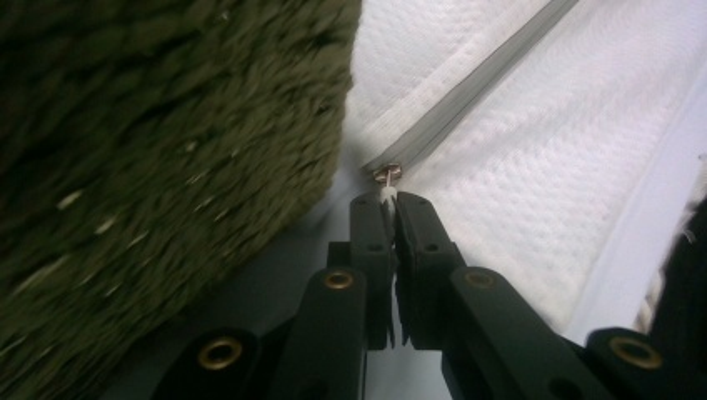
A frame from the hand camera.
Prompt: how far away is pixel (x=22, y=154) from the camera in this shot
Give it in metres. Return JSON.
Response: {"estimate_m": 0.038}

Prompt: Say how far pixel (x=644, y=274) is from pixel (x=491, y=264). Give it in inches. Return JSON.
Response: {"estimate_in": 2.6}

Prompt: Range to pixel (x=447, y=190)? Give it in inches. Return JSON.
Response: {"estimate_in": 5.4}

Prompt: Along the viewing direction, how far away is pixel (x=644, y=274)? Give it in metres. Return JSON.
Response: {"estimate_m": 0.139}

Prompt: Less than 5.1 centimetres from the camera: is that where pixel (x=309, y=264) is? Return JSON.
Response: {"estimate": false}

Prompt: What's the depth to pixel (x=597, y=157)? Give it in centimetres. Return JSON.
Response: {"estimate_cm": 16.5}

